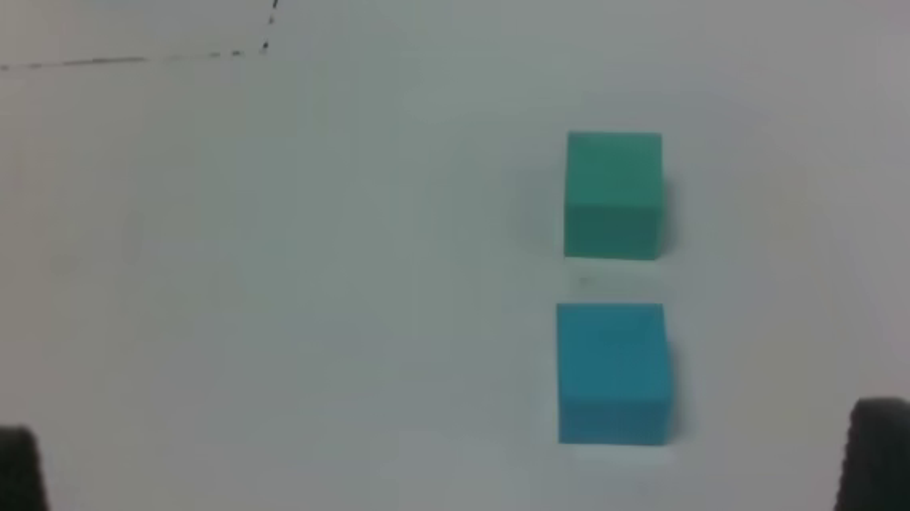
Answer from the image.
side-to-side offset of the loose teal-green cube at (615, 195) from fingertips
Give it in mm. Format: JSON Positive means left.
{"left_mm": -94}
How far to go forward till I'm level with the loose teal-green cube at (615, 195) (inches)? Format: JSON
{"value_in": 10.7}
